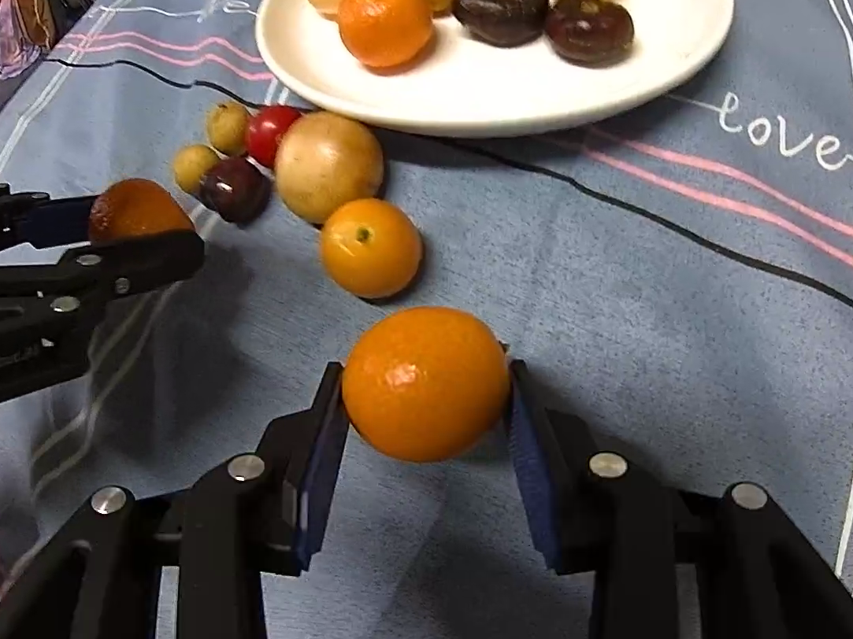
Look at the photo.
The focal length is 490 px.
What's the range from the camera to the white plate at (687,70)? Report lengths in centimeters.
15.8
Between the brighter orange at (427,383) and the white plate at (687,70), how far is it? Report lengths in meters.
0.151
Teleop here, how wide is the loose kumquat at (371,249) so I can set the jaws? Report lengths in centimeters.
3.6
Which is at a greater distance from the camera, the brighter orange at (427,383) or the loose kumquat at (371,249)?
loose kumquat
